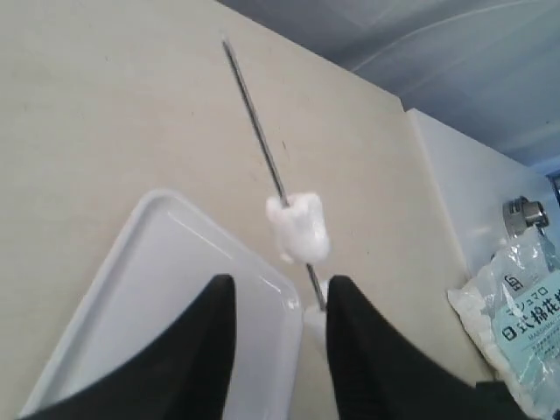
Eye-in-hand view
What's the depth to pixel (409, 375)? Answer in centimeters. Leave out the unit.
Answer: 7.1
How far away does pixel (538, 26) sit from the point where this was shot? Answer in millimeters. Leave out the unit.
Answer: 920
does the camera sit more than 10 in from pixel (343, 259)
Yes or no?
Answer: Yes
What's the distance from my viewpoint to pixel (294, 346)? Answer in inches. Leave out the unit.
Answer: 15.7
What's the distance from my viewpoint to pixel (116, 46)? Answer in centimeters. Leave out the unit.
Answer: 39.0
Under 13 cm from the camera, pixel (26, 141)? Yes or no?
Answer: No
